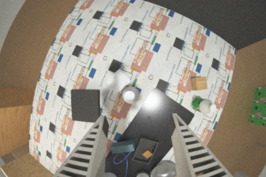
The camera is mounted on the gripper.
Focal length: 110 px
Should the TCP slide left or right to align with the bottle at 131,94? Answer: left
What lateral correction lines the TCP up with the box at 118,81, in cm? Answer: left by 8.0 cm
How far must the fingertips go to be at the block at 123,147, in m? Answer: 0.442 m
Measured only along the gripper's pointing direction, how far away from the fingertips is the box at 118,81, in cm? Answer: 34.4 cm
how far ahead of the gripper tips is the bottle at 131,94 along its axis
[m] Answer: 0.190 m
